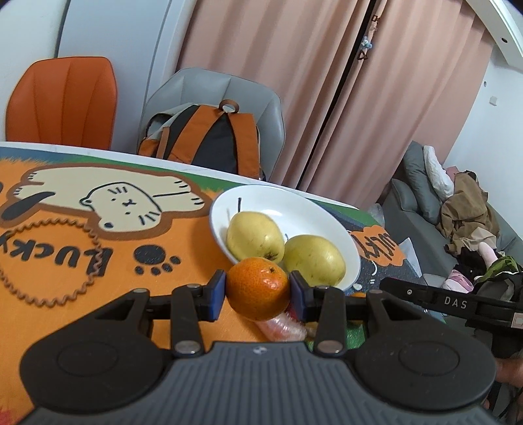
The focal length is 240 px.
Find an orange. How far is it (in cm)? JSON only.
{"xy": [257, 285], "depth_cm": 12.6}
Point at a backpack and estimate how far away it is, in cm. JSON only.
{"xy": [208, 136], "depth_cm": 64.1}
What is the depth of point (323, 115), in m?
1.41
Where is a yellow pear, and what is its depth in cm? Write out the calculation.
Location: (253, 235)
Edge pixels: (226, 234), (283, 238)
Size in the image = √((283 - 226)² + (238 - 234)²) = 57 px
Real size ≈ 5.8 cm
Depth = focal length × real size / size in the image = 240 × 5.8 / 57 = 24.4 cm
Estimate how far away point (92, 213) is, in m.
0.26
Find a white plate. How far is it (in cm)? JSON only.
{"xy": [296, 216], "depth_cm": 37.3}
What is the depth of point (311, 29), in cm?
108.7
